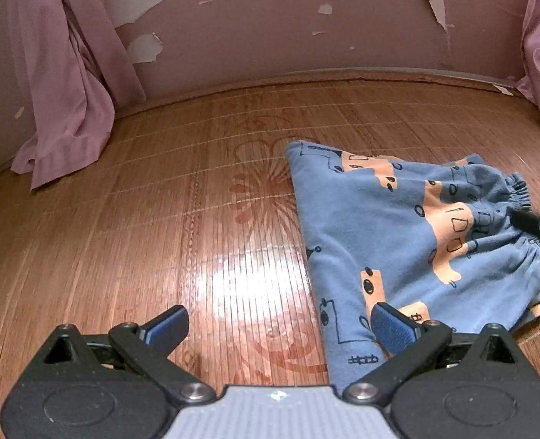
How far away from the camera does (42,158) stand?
12.42 inches

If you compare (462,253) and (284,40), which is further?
(284,40)

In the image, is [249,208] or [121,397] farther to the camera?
[249,208]

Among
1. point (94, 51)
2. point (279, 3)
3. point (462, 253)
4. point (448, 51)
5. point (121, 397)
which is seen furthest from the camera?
point (448, 51)

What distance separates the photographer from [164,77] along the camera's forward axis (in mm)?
475

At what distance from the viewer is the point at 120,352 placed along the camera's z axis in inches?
2.94

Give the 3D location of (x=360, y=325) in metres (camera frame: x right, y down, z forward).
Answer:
(0.045, 0.053, 0.130)

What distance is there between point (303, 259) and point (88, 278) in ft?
0.59

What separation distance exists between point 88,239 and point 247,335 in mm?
184

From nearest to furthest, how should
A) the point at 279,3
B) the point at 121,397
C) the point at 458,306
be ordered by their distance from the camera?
the point at 121,397 < the point at 458,306 < the point at 279,3

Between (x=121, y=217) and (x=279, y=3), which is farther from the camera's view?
(x=279, y=3)

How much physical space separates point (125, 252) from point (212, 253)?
3.17 inches

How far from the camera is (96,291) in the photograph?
19.2cm

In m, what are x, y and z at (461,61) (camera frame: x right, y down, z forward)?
(0.445, -0.385, 0.480)

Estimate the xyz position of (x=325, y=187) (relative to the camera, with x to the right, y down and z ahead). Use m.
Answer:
(0.036, -0.021, 0.180)

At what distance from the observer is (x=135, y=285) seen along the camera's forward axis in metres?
0.20

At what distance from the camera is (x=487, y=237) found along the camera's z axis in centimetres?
16.9

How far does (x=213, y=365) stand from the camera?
15.1 centimetres

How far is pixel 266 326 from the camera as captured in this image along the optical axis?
0.17 meters

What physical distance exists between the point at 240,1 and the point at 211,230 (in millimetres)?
436

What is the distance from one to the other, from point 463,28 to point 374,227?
0.63 meters

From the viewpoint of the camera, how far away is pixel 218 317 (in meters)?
0.17

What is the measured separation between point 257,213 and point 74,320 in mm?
178
